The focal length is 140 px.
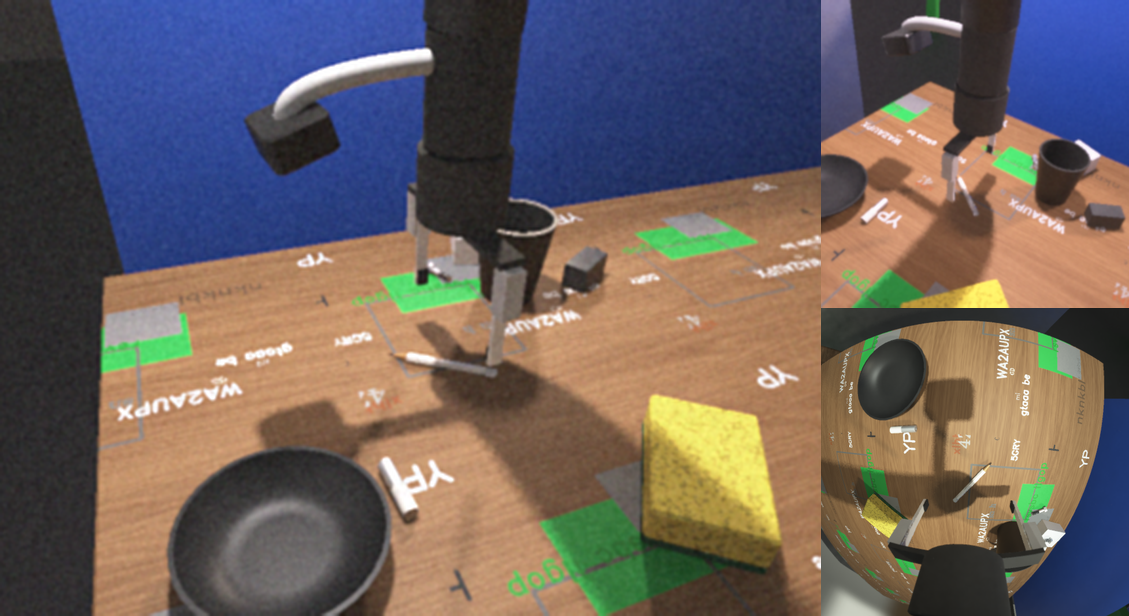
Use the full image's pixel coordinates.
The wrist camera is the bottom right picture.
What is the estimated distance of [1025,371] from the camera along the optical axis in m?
0.16

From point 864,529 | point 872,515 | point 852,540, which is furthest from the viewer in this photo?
point 852,540

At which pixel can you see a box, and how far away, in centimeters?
(1050, 532), 21.8 centimeters

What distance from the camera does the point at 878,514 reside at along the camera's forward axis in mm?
211

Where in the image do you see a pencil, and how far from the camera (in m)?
[971, 483], 0.210 m

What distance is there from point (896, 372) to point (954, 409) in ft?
0.37

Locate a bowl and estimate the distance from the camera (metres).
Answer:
(891, 379), 0.158 metres

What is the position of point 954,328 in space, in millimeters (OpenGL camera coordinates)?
(-32, 198, -136)

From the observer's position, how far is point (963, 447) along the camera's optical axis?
0.649 ft

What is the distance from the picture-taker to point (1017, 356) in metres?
0.15

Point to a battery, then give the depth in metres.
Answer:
(903, 429), 0.178 metres

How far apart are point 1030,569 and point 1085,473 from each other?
0.34 m

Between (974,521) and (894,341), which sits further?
(974,521)

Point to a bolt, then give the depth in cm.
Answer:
[1039,511], 23.0 cm

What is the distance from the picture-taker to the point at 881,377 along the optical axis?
15.5cm

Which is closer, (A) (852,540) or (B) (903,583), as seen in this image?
(A) (852,540)

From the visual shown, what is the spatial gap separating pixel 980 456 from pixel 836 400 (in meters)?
0.33

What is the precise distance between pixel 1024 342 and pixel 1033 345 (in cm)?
1.5

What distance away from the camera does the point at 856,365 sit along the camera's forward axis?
144 millimetres

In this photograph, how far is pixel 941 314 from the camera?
29.2cm

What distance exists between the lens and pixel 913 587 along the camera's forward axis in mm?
423

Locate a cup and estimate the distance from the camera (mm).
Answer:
(1010, 542), 191 mm

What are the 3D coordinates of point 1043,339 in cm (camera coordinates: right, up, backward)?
(10.7, 19.1, -13.7)
